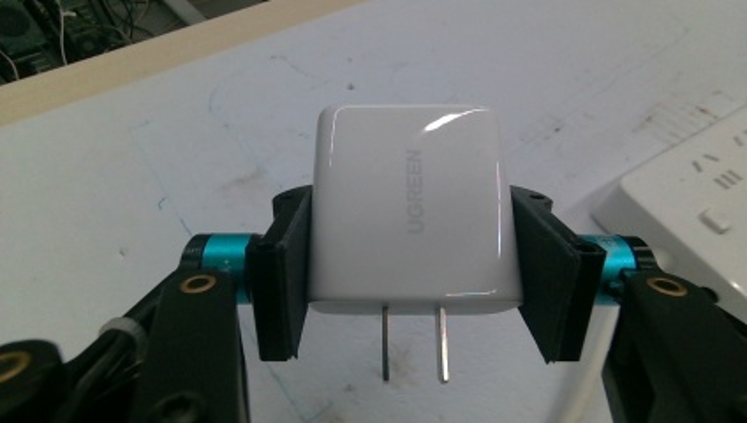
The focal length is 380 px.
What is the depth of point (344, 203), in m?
0.096
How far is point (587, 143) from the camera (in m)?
0.261
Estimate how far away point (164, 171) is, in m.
0.229
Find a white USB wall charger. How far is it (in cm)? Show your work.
Position in the image: (413, 240)
Edge pixels: (312, 244), (515, 244)
Size in the image = 515 - 312 = 203 px
Actual size ≈ 5.0 cm
Depth = focal length · actual size / size in the image = 380 · 5.0 / 203 = 9.4 cm
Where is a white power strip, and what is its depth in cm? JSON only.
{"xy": [675, 205], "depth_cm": 19.6}
